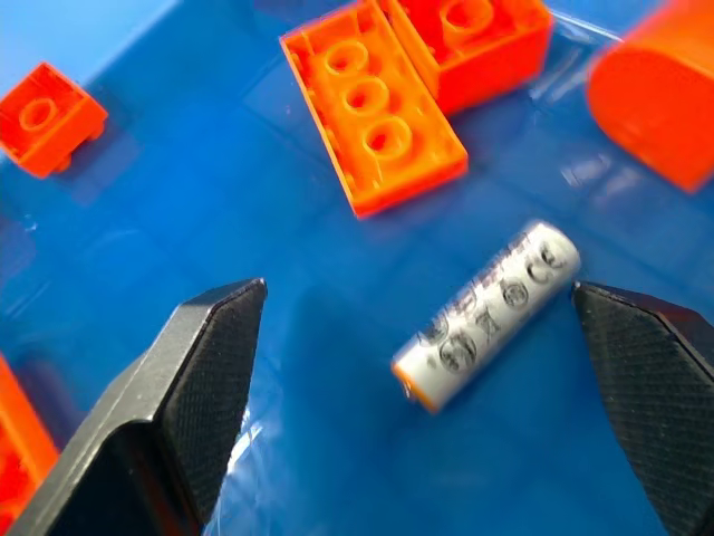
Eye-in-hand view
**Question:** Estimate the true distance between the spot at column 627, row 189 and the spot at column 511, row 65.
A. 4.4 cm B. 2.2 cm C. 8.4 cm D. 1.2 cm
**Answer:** A

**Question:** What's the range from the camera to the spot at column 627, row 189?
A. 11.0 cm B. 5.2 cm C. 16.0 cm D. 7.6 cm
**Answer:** A

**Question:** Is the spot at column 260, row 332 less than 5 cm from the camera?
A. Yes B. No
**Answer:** B

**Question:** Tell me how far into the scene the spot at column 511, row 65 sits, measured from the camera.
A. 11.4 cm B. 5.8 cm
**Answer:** A

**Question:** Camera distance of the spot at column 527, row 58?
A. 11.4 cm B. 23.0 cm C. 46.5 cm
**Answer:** A

